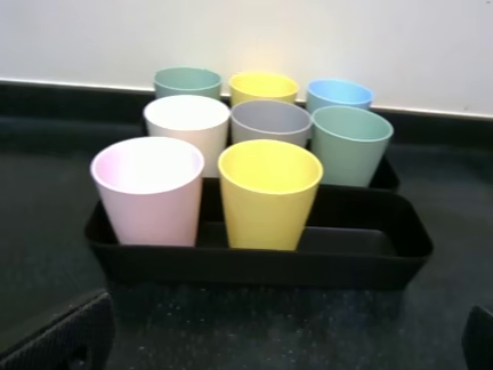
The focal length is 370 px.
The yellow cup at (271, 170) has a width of 7cm.
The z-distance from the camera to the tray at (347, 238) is 35cm.
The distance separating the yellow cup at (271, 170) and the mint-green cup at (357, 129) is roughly 13cm.
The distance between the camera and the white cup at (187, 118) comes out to 35cm.
